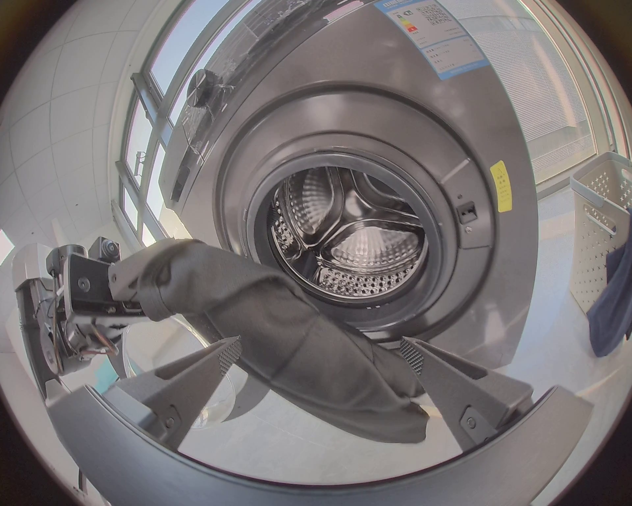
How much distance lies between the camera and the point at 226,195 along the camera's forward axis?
262 millimetres

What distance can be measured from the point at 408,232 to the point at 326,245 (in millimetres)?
277

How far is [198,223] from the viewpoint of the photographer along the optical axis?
1.063 ft

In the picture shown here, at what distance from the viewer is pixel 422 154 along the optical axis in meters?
0.145

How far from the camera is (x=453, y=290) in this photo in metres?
0.207

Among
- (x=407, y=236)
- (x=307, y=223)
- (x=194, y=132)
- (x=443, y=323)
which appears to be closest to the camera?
(x=194, y=132)

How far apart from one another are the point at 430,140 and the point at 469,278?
18.7 centimetres

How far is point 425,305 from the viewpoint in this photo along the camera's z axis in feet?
0.765

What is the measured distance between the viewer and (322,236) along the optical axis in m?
0.586

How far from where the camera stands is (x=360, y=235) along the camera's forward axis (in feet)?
1.766

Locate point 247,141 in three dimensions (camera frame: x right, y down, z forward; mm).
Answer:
(-96, -152, 199)

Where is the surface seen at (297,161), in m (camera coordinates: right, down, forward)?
(-0.024, -0.109, 0.190)

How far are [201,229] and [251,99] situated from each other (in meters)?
0.282

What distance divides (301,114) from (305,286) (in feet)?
1.102

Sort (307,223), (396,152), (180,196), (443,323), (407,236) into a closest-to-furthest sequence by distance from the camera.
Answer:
(396,152) < (443,323) < (180,196) < (407,236) < (307,223)

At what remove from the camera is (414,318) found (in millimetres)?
257

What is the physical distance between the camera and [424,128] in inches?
5.05

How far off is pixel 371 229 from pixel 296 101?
0.420 m

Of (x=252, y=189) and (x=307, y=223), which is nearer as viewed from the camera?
(x=252, y=189)

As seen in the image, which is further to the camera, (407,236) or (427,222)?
(407,236)

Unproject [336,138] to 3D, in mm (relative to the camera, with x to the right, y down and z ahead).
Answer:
(21, -126, 167)

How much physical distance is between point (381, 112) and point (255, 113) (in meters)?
0.147

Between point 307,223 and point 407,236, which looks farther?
point 307,223
